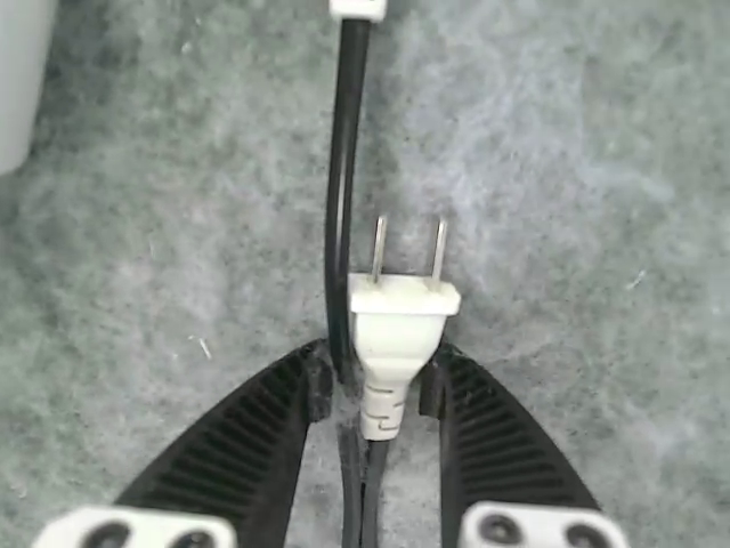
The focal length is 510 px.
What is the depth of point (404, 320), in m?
0.103
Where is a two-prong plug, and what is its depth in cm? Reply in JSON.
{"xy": [398, 321], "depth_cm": 10.3}
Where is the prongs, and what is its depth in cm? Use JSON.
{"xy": [439, 248], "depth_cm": 11.0}
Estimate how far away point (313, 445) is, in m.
0.127
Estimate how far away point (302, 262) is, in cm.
11.0
